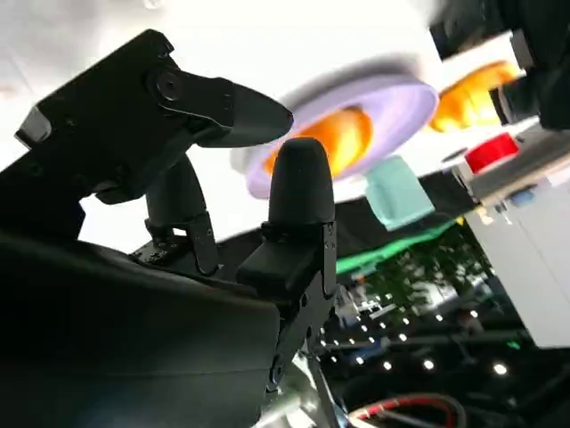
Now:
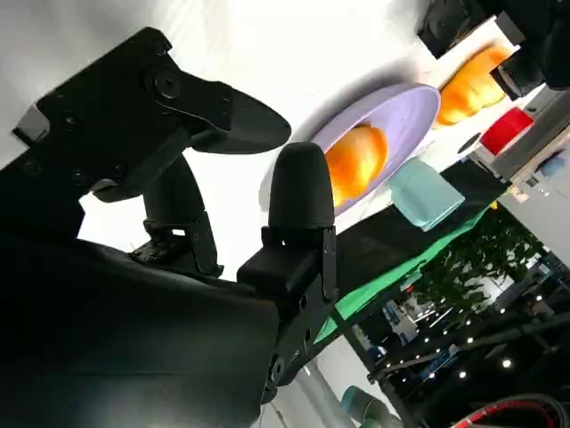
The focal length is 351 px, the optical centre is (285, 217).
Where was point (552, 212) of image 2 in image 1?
[509, 240]
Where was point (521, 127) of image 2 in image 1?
[505, 153]
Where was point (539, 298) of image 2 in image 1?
[474, 314]
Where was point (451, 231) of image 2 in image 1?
[414, 235]
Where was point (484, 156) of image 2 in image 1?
[464, 172]
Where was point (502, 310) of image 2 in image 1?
[439, 317]
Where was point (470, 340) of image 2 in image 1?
[403, 337]
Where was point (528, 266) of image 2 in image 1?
[474, 283]
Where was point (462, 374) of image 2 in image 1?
[387, 366]
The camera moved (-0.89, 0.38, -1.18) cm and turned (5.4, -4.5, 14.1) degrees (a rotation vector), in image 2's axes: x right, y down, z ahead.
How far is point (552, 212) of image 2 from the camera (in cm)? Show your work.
Match in image 1: (509, 240)
Lens distortion: small
With the camera's turn undone = (509, 240) rotated by (-5.4, 4.5, -14.1) degrees = (553, 213)
Shift in x = 553 - 552 = 1 px, too small to triangulate
Depth ~ 232.5 cm
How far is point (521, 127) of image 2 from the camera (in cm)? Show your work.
Match in image 1: (505, 153)
Lens distortion: small
With the camera's turn undone = (505, 153) rotated by (-5.4, 4.5, -14.1) degrees = (521, 128)
Shift in y = 128 - 127 = 1 px, too small to triangulate
Depth ~ 68.8 cm
